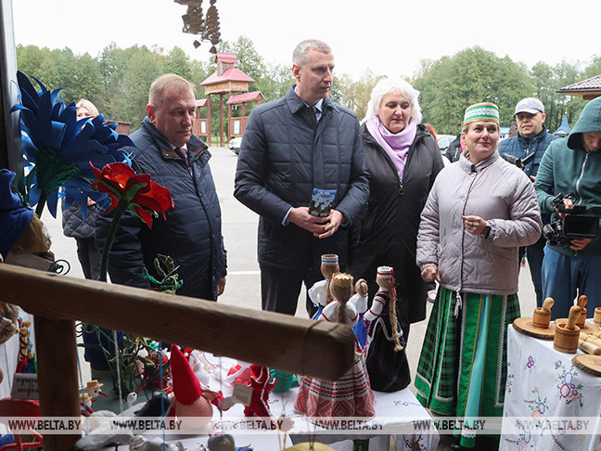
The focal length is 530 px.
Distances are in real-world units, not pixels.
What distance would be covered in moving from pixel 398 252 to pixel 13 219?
179 centimetres

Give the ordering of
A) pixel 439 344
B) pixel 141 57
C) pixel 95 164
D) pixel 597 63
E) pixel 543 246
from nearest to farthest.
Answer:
pixel 95 164, pixel 439 344, pixel 543 246, pixel 141 57, pixel 597 63

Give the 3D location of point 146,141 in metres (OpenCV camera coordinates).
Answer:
(-0.59, -0.32, 2.00)

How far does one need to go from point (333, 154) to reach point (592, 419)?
1.43 meters

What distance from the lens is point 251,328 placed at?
21.6 inches

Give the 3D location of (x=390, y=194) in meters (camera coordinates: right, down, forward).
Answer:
(0.44, -0.15, 2.59)

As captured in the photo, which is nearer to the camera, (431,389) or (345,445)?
(345,445)

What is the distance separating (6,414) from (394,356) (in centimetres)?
98

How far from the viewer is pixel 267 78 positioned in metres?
23.4

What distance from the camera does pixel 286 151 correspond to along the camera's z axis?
2369 mm

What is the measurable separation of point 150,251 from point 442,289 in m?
1.26

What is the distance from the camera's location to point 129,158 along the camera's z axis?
1.57m

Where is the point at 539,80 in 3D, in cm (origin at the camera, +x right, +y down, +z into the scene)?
(1479, -899, 3267)

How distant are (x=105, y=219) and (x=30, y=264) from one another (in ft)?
2.01

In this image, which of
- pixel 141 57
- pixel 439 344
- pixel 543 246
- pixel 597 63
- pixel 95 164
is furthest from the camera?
pixel 597 63

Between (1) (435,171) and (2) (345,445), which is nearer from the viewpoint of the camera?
(2) (345,445)

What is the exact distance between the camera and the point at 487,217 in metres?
2.22

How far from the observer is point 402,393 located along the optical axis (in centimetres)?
150

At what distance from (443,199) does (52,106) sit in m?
1.62

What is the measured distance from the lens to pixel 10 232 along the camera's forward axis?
1.18m

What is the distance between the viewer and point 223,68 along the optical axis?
2279 cm

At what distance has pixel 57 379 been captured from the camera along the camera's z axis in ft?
2.57
